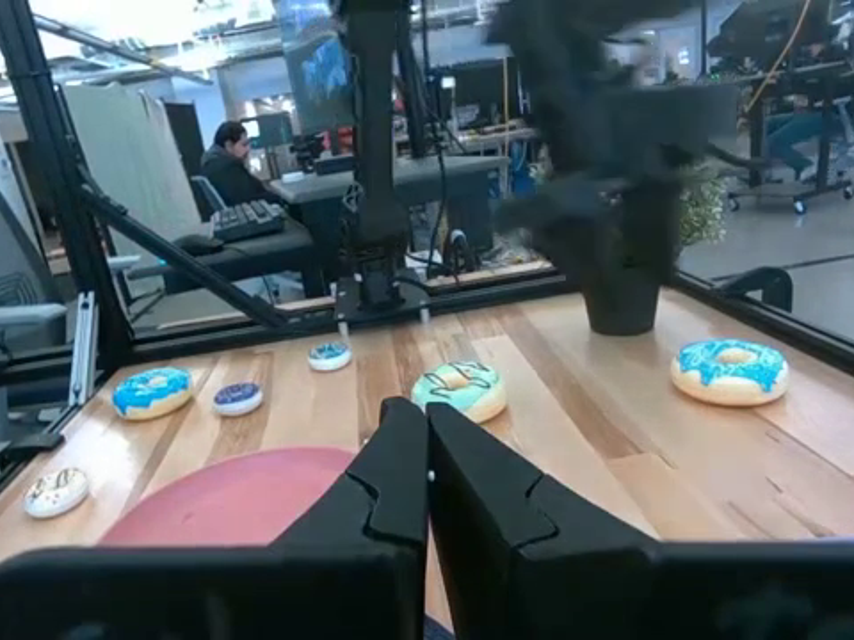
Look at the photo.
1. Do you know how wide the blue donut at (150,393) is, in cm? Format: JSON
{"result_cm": 8.3}
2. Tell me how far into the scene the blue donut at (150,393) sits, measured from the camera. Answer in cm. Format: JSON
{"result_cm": 60.6}
